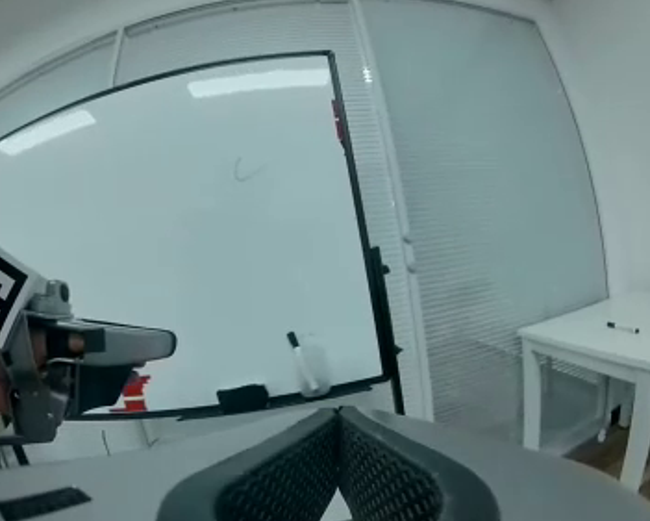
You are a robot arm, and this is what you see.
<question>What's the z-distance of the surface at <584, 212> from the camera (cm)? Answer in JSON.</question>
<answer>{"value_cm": 108.2}</answer>
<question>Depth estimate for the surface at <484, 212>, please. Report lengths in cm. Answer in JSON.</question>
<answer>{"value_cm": 102.3}</answer>
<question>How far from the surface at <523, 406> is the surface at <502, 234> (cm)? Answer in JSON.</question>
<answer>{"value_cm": 79.1}</answer>
